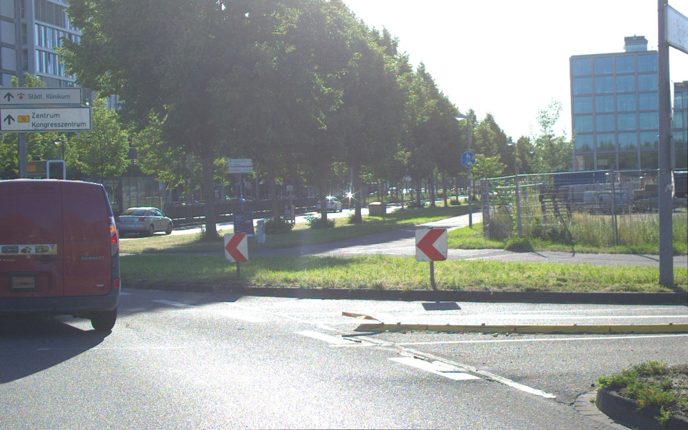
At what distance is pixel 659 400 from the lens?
7.96m

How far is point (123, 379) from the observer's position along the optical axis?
34.4 ft

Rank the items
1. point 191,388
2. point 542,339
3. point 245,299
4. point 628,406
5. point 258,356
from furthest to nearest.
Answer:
point 245,299, point 542,339, point 258,356, point 191,388, point 628,406

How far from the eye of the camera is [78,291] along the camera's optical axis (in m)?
13.3

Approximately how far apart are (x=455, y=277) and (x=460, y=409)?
1202cm

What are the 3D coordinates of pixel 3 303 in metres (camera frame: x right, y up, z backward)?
(-3.58, -0.97, -13.00)

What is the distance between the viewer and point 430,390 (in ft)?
32.0

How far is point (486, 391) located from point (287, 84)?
1300 inches

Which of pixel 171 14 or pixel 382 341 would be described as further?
pixel 171 14

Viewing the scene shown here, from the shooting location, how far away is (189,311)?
1734 cm

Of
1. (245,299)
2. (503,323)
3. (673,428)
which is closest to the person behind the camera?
(673,428)

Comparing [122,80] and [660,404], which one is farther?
[122,80]

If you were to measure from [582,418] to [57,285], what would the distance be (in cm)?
686

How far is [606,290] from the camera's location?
699 inches

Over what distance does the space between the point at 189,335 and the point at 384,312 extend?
3.74m

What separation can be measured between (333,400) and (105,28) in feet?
125

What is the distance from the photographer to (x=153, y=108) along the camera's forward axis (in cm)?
4202

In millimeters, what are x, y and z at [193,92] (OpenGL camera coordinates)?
(-5016, 3976, -41632)

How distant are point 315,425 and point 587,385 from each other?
8.48 feet

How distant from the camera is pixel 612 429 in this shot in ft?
26.4

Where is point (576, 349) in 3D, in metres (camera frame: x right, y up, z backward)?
(2.31, -1.36, -12.10)

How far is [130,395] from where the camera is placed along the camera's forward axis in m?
9.63

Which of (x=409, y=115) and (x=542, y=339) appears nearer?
(x=542, y=339)
